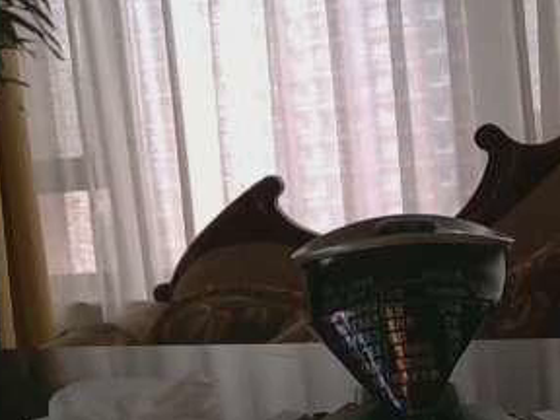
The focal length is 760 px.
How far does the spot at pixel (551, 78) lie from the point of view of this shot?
About 2.20 m

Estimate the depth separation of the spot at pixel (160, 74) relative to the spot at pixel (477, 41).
About 0.39 m

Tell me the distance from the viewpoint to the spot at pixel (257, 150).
About 2.53 m

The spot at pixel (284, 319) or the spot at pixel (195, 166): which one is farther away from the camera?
The spot at pixel (195, 166)

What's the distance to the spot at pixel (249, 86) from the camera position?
About 2.52 m

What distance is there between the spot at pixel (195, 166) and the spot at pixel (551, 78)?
About 1.19 m

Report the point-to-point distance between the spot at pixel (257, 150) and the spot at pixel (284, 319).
About 0.99 m

